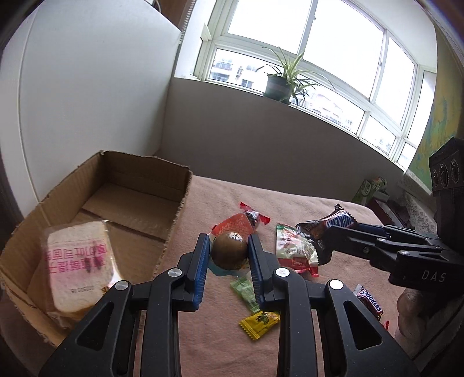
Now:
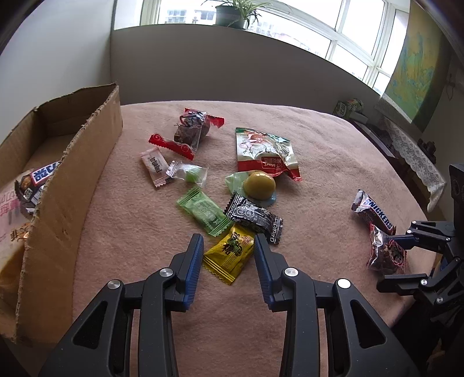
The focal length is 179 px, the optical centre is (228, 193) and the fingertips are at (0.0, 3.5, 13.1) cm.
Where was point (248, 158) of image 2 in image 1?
[283, 256]
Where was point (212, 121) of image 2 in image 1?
[261, 218]
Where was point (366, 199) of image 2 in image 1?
[362, 290]
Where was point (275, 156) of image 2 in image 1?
[303, 256]
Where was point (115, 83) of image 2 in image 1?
[187, 167]
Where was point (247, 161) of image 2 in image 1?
[283, 259]
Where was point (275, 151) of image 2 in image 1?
[303, 251]
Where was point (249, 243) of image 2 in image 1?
[273, 318]
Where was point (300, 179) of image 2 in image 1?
[317, 275]
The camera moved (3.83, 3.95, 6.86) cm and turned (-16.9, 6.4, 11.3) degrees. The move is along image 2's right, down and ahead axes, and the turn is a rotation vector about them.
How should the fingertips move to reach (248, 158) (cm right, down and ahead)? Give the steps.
In image 1: (283, 256)
Lens distortion: too large to triangulate
Depth by eye ≈ 18.7 cm
Right of the camera = (x - centre x) · depth / focal length = (248 - 228) · 18.7 / 179 = 2.1 cm
Down from the camera = (y - centre y) · depth / focal length = (158 - 193) · 18.7 / 179 = -3.7 cm
Offset = (right, down, depth) - fingertips = (2.1, -3.7, 18.7) - (0.0, 3.5, 13.1) = (2.1, -7.2, 5.6) cm
If I closed now, would that point be between the fingertips? no
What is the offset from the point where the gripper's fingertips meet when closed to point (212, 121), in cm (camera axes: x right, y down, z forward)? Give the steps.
In image 1: (261, 218)
Lens distortion: too large to triangulate
Depth by eye ≈ 21.2 cm
Right of the camera ≈ -2.1 cm
Down from the camera ≈ -9.1 cm
Offset = (right, down, depth) - fingertips = (-2.1, -9.1, 21.2) - (0.0, 3.5, 13.1) = (-2.1, -12.6, 8.1) cm
If I closed now, would that point be between the fingertips? no
